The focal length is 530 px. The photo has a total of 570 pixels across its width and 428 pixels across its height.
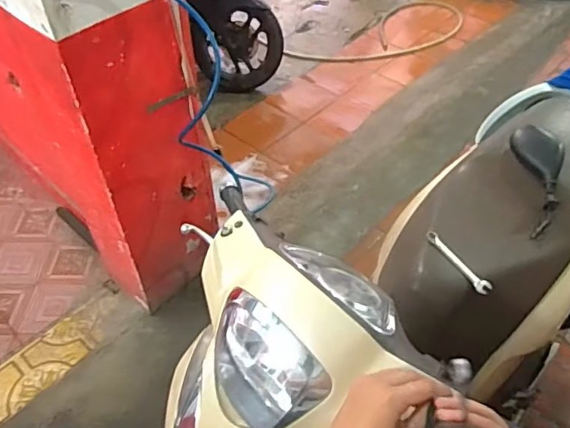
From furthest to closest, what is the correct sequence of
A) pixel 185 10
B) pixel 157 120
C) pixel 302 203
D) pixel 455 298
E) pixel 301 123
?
pixel 301 123 > pixel 302 203 > pixel 157 120 > pixel 185 10 > pixel 455 298

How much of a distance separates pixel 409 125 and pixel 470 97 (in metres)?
0.54

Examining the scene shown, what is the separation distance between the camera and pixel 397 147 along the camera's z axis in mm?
2316

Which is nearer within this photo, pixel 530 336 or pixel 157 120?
pixel 530 336

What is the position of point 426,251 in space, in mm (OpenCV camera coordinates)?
(297, 78, 1112)

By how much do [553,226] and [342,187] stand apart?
1.20m

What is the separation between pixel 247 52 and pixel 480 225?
1931mm

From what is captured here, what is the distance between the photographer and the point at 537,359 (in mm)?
1221

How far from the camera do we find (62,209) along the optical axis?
216.1 centimetres

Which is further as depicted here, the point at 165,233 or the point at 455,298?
the point at 165,233

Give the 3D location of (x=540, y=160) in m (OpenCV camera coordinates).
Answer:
(0.567, -0.120, 1.177)

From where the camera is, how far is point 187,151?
1.57m

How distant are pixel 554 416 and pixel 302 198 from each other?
1175mm

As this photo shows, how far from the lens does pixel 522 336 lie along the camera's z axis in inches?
45.18

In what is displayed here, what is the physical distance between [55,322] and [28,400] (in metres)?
0.28

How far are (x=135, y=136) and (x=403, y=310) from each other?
2.679ft

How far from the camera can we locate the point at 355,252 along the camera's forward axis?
2.09m

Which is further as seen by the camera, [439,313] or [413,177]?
[413,177]

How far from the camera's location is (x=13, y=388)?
1655 mm

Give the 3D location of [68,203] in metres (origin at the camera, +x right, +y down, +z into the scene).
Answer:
(-0.862, -0.041, 2.103)

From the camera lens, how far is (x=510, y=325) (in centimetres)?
112.7

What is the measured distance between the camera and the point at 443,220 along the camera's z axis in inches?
46.32

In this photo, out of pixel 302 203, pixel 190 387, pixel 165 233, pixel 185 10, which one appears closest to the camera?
pixel 190 387
